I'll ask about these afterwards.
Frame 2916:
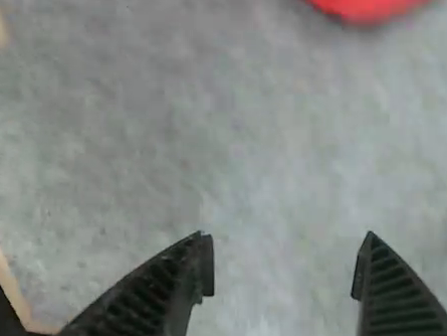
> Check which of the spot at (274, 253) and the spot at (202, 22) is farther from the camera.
spot at (274, 253)
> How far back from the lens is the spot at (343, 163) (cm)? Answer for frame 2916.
21.2
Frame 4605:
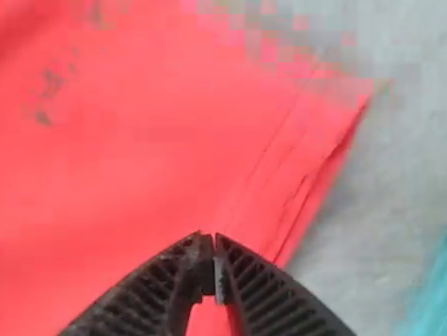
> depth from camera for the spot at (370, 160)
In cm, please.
19.4
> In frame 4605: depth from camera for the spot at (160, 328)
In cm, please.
9.4
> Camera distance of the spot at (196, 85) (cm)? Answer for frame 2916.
20.1
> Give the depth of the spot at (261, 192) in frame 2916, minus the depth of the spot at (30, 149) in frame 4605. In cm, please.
2.9
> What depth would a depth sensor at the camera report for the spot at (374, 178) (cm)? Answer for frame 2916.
21.4
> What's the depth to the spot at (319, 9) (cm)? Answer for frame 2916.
19.3
